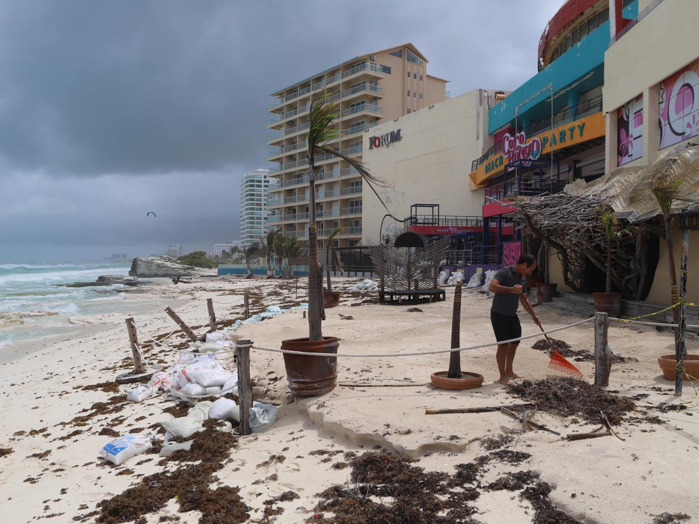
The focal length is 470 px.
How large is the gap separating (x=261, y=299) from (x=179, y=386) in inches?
611

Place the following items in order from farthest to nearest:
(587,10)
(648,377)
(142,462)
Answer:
(587,10) → (648,377) → (142,462)

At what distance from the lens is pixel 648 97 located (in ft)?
38.2

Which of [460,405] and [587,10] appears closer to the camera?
[460,405]

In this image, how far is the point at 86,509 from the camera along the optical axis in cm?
382

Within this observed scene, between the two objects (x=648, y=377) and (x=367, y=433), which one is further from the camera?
(x=648, y=377)

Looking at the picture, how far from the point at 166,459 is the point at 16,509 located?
1.18 m

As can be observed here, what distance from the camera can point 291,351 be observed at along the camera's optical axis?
537 cm

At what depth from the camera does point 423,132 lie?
4047cm

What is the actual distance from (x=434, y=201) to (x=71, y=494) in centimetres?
3712

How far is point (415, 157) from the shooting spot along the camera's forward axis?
41.3 m

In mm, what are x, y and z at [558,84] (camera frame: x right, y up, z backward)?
(11008, 9369, -24378)

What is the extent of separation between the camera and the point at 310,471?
390cm

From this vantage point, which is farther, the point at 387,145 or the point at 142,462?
the point at 387,145

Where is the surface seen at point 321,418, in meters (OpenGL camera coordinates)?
(-0.28, -1.61, -4.84)

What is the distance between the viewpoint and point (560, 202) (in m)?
11.6

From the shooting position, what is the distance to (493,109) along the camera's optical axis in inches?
1325

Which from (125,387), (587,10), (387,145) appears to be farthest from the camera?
(387,145)

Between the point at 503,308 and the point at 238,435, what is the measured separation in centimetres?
330

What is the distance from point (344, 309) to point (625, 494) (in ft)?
42.3

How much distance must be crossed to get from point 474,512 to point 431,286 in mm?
14084

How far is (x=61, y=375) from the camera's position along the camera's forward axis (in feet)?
31.0

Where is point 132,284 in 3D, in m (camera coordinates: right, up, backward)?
(-22.37, -2.27, -49.48)
